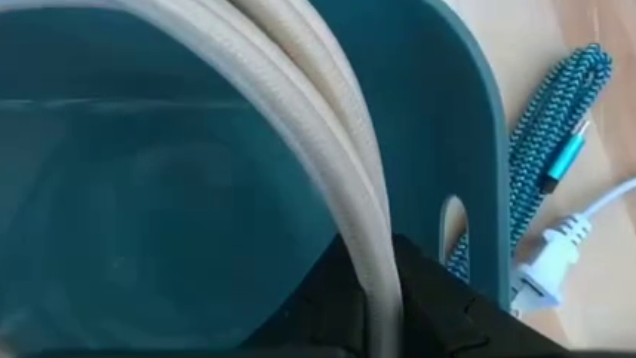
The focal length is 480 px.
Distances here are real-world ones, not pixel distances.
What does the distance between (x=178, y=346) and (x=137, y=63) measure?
0.10 metres

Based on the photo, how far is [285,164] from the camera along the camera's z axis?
0.583 feet

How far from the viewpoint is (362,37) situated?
0.473 ft

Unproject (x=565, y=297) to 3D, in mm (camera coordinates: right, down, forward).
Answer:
(101, 48, 195)

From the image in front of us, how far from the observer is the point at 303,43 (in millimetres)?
77

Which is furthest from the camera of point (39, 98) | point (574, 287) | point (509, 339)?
point (574, 287)

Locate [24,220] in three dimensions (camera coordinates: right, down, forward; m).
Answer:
(-0.104, 0.015, 0.173)

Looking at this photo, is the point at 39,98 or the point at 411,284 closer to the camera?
the point at 411,284

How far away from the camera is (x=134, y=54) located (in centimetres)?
14.6

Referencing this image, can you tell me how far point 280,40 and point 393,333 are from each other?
5.1cm

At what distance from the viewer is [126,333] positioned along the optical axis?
181 millimetres

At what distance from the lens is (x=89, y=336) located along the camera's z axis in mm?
179

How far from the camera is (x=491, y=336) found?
0.203 feet

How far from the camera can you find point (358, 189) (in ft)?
0.25

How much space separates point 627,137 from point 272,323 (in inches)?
7.16

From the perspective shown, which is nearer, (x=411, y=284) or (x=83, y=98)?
(x=411, y=284)

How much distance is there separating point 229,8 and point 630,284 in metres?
0.20
